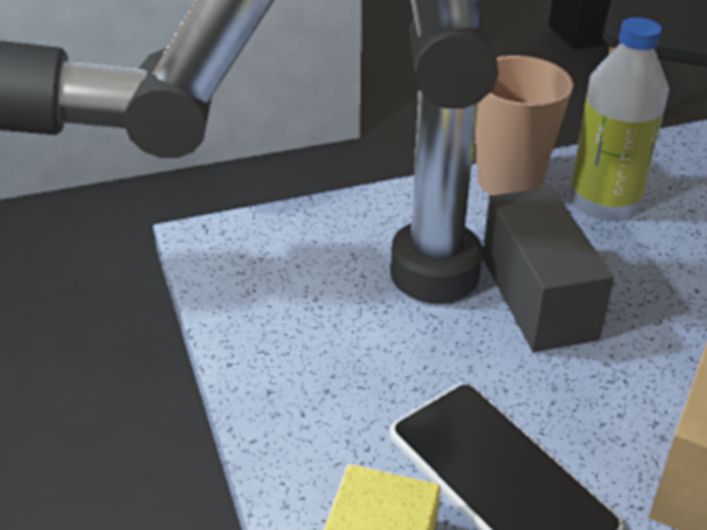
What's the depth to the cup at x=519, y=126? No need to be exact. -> 78 centimeters.
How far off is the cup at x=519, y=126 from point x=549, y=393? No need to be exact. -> 23 centimeters.
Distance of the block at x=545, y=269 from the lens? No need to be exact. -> 67 centimeters.
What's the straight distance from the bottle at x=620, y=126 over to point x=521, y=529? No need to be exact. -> 34 centimeters.
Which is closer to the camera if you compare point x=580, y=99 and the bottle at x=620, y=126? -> The bottle at x=620, y=126.
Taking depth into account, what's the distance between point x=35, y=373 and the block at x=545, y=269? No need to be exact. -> 110 centimeters.
